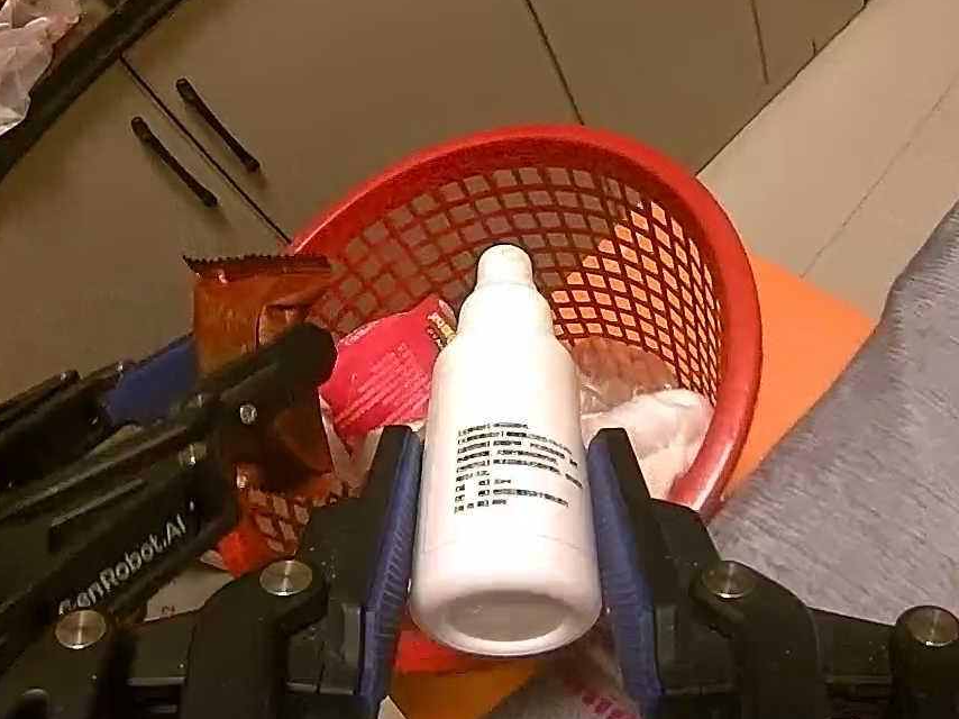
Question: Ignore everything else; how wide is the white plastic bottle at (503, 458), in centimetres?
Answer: approximately 2.7 centimetres

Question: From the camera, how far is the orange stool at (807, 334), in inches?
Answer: approximately 14.3 inches

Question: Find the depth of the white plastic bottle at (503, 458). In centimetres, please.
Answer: approximately 10.7 centimetres

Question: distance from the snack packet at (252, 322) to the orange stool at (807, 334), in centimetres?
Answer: approximately 30.3 centimetres

